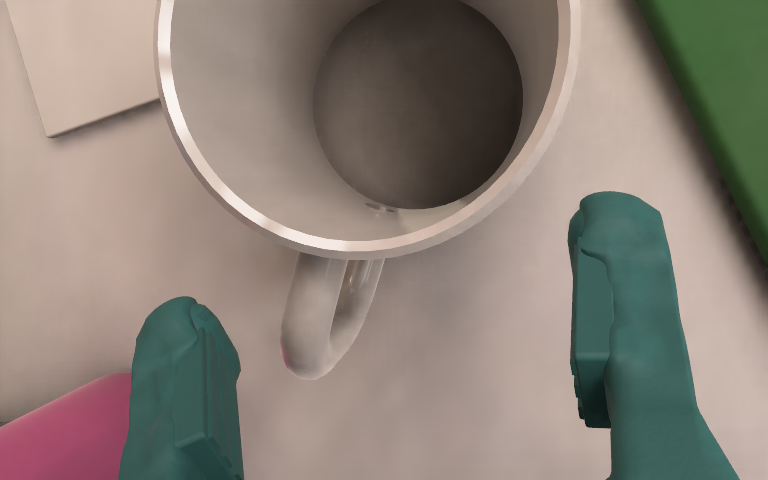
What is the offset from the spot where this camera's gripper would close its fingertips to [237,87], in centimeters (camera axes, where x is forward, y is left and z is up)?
(1.4, 3.6, 4.6)

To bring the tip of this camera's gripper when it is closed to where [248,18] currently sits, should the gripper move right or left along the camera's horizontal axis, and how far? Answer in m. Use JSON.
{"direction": "left", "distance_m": 0.033}

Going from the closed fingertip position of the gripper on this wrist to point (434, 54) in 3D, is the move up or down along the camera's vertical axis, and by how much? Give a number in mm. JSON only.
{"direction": "up", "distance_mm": 68}

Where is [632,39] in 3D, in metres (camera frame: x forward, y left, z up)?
(0.175, -0.075, 0.061)

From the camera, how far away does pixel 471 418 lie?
7.73 inches

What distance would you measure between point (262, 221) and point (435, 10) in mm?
105

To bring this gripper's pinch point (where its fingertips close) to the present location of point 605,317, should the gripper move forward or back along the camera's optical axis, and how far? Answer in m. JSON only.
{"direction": "back", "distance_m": 0.036}

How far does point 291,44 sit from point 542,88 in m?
0.08

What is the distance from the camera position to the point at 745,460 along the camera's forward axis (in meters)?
0.18

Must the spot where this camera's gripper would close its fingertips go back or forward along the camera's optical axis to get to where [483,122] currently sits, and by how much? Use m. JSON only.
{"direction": "forward", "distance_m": 0.057}

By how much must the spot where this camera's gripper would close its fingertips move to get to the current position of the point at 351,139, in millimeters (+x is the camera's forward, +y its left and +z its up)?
(66, 12, 43)

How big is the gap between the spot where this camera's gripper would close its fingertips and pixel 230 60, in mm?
64

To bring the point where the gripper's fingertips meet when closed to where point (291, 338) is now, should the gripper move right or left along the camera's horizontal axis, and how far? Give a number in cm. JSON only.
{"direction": "left", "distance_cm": 2.1}

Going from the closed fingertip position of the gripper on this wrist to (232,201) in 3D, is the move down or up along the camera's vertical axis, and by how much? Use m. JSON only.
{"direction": "up", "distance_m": 0.017}

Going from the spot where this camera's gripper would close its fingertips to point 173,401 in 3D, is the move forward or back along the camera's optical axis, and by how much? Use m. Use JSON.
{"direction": "back", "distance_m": 0.023}

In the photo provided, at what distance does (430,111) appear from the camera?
18.3cm

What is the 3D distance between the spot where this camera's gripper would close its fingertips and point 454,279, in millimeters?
73

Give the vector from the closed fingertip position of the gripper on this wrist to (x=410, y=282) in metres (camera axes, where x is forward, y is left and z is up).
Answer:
(0.073, -0.007, -0.004)

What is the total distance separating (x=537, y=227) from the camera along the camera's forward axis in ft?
0.61

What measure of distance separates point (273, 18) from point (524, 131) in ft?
0.23
